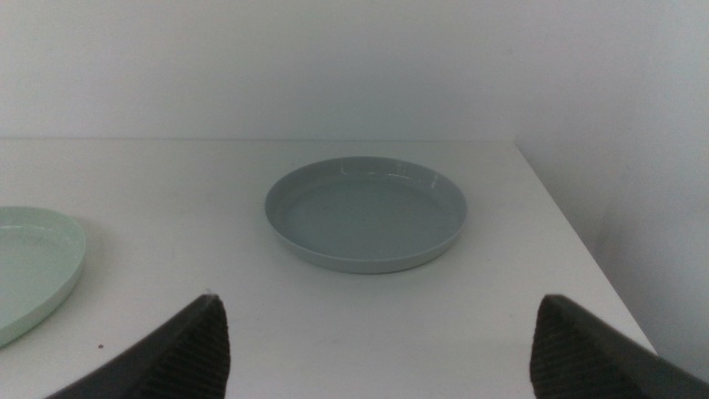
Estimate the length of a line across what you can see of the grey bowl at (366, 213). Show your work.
Physical size ≈ 18.2 cm
Opposite edges: (266, 215), (465, 215)
Size in pixels = 465 − 266 = 199 px
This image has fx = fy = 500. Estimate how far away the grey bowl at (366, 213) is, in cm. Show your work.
Distance = focal length × physical size ÷ size in pixels = 500 × 18.2 ÷ 199 = 45.7 cm
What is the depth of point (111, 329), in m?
0.343
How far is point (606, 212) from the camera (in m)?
0.693
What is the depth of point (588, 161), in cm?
67.2
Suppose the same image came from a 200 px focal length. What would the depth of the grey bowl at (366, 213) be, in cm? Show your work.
Distance = focal length × physical size ÷ size in pixels = 200 × 18.2 ÷ 199 = 18.3 cm
